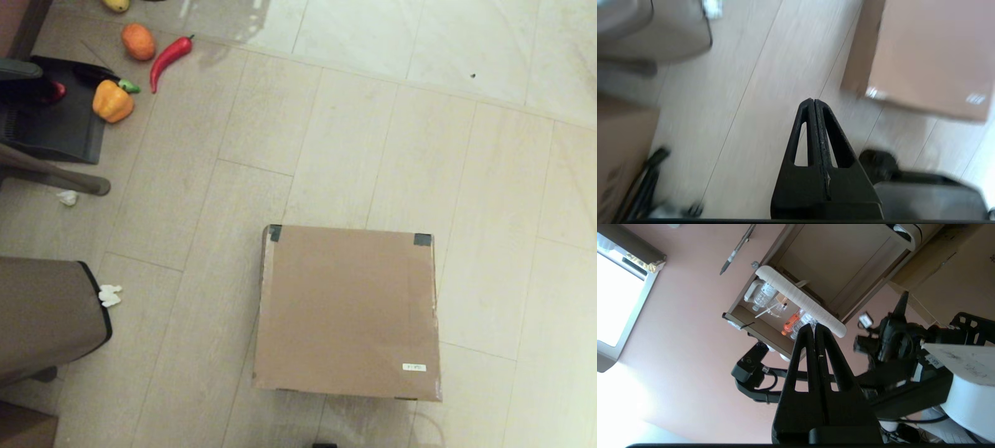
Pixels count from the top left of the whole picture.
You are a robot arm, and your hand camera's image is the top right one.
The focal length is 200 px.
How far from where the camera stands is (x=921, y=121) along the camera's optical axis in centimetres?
69.6

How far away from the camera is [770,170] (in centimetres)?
65.7

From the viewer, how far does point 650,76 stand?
55.1 centimetres

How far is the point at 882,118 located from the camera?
0.676 metres

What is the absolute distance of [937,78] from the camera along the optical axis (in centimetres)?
49.5

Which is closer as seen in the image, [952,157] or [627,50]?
[627,50]

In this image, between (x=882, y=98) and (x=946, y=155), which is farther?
(x=946, y=155)

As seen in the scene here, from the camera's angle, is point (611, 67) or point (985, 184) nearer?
point (611, 67)

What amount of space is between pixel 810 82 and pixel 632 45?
1.400 feet

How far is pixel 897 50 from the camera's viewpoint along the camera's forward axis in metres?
0.472

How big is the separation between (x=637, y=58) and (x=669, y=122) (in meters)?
0.201

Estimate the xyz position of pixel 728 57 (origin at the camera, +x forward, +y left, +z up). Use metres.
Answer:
(0.572, 0.192, 0.164)

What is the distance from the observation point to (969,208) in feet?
1.536

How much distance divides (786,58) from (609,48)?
1.284 feet

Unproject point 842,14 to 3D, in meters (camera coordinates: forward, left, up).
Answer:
(0.595, -0.138, 0.297)

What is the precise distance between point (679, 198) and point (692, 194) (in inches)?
1.49

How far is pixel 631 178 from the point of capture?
549mm
